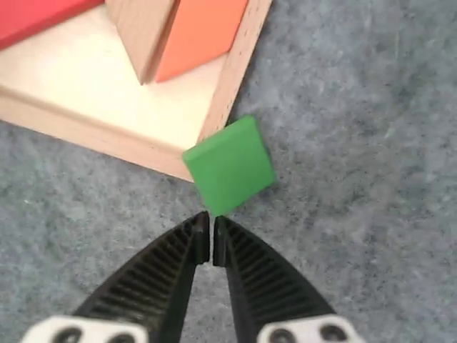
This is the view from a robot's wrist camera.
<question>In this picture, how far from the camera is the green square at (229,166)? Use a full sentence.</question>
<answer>Seen from the camera, the green square at (229,166) lies at a depth of 14.6 centimeters.</answer>
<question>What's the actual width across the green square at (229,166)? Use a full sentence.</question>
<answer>A gripper closing on the green square at (229,166) needs an opening of about 3.6 centimeters.</answer>
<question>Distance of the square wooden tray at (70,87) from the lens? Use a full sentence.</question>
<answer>The square wooden tray at (70,87) appears at a camera distance of 14.1 centimeters.</answer>
